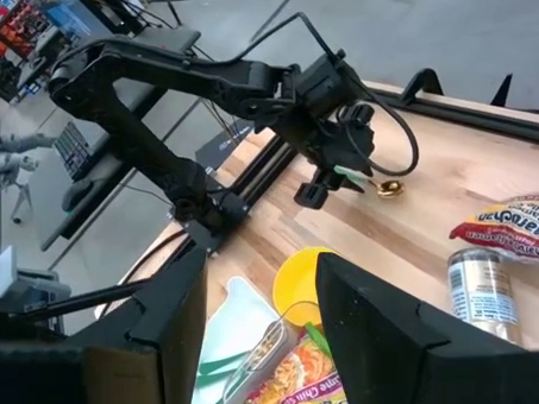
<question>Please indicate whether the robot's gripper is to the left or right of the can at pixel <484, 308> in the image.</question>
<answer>left</answer>
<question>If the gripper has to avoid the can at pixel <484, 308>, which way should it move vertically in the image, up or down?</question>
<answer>up</answer>
